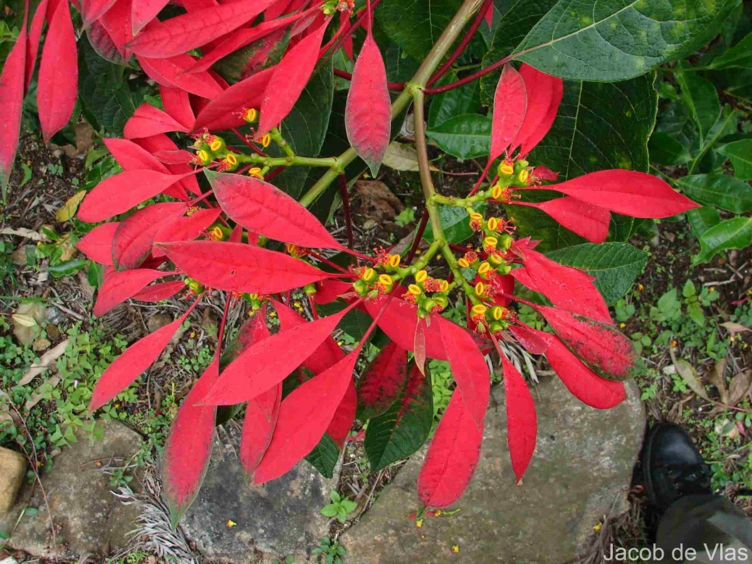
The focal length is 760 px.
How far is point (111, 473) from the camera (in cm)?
116.9
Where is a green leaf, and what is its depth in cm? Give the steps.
Location: (605, 266)
Opposite edges: (546, 253), (639, 273)
Apparent size = √((639 − 546)² + (273 − 253)²) = 95 px
True size ≈ 8.0 cm
Depth = focal length × true size / apparent size = 760 × 8.0 / 95 = 64.0 cm
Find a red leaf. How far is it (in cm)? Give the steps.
Location: (241, 266)
Opposite edges: (160, 247), (328, 277)
Apparent size = √((328 − 160)² + (277 − 247)²) = 171 px
True size ≈ 10.9 cm
Depth = focal length × true size / apparent size = 760 × 10.9 / 171 = 48.4 cm
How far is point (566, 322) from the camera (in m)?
0.536
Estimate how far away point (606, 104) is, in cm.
62.8
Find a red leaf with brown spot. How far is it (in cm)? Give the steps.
Location: (188, 447)
Opposite edges: (172, 526), (217, 354)
Apparent size = √((217 − 172)² + (526 − 354)²) = 178 px
True size ≈ 12.8 cm
Depth = focal length × true size / apparent size = 760 × 12.8 / 178 = 54.7 cm
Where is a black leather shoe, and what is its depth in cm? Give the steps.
Location: (672, 466)
Opposite edges: (665, 423), (677, 499)
Apparent size = √((677 − 665)² + (499 − 423)²) = 77 px
True size ≈ 11.9 cm
Depth = focal length × true size / apparent size = 760 × 11.9 / 77 = 117.5 cm
